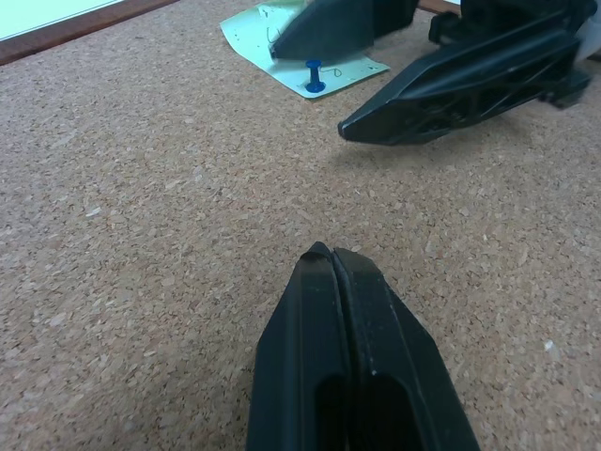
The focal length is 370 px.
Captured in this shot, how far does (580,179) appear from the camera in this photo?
13.8 centimetres

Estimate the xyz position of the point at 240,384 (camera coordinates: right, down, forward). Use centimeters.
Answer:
(-1.4, 3.6, 8.6)

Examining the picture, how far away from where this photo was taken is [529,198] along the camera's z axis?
0.426 feet

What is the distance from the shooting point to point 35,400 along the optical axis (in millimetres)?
81

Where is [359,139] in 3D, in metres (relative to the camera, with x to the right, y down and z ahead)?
(0.019, -0.031, 0.126)

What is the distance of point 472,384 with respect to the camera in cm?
8.9

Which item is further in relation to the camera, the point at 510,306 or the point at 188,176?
the point at 188,176

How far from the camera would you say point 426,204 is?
4.93 inches

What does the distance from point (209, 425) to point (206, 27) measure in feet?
0.654

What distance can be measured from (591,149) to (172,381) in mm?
176

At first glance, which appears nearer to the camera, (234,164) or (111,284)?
(111,284)

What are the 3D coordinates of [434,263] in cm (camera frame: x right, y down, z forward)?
(3.9, 1.0, 11.0)

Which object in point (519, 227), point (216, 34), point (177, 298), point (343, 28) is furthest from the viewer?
point (216, 34)

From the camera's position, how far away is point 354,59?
0.605 feet

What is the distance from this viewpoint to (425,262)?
110mm

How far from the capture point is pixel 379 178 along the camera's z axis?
0.131m

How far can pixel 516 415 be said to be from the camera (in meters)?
0.085

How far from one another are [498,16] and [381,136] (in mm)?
62

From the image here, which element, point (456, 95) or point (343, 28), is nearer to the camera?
point (456, 95)

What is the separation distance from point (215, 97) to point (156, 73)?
35 mm

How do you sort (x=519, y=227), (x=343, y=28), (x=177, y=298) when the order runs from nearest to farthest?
(x=177, y=298) → (x=519, y=227) → (x=343, y=28)

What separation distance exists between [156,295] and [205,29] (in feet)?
0.537

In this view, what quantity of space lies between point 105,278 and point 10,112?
9.8 centimetres
